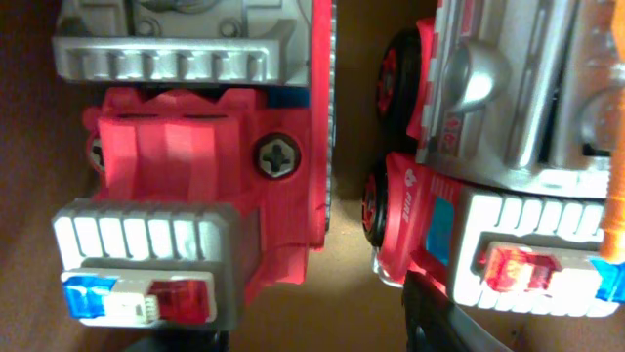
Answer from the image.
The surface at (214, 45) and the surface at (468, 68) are 5.1 cm apart.
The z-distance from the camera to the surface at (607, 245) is 5.2 cm.
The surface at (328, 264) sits 14.2 cm from the camera.
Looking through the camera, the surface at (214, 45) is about 6.1 cm away.
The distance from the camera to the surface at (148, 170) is 6.2 cm.
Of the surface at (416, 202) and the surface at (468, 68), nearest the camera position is the surface at (468, 68).
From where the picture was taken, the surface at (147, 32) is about 6.5 cm away.
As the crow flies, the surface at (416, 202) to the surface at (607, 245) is 4.2 cm.
